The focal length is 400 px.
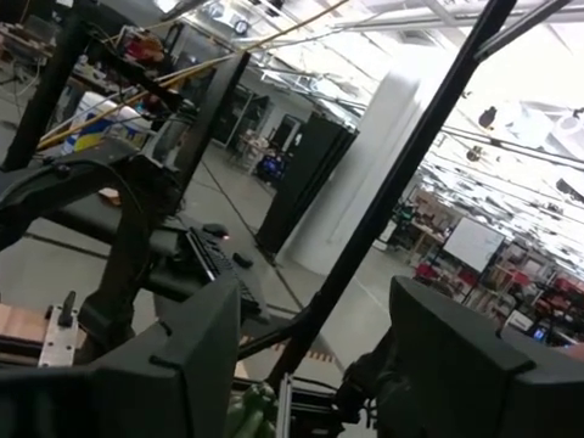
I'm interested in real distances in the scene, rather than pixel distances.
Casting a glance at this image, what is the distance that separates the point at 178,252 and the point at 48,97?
541 millimetres

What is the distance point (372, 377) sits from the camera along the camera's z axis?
93.9 cm

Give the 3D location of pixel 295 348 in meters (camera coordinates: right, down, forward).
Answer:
(0.006, 0.270, 0.817)

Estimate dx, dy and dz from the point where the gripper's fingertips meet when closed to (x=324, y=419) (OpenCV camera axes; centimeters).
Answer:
(6.9, 45.9, 82.6)

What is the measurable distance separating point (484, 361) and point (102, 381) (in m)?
0.058

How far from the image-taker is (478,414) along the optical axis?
0.222ft

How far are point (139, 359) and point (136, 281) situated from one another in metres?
0.628

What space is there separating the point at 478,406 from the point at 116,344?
0.700m

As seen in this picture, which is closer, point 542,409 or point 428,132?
point 542,409

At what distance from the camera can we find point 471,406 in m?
0.069

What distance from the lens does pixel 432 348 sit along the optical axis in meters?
0.082

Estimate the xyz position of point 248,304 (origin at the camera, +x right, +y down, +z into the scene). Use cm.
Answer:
(-11.3, 22.4, 102.2)

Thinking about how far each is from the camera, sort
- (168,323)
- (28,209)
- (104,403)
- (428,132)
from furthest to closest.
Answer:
(428,132) > (28,209) > (168,323) > (104,403)

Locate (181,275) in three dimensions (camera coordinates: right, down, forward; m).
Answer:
(-0.283, 0.146, 1.004)

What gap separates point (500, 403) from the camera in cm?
6.2

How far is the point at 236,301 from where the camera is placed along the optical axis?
9.3 centimetres

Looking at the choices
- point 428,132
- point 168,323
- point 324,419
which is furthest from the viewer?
point 324,419

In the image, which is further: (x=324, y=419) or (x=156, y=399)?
(x=324, y=419)

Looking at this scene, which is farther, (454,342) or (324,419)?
(324,419)

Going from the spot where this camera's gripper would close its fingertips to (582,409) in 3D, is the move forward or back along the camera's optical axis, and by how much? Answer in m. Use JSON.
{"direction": "back", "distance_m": 0.062}

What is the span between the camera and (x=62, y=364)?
2.086 feet

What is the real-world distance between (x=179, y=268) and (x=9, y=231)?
63.4 centimetres

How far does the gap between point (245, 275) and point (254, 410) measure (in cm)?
95.5

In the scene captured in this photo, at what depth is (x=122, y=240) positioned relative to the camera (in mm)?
609

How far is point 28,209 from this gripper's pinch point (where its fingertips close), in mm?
442

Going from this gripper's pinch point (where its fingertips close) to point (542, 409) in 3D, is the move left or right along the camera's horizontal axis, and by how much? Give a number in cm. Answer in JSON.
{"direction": "right", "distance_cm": 2.6}

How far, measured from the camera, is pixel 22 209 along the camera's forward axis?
423mm
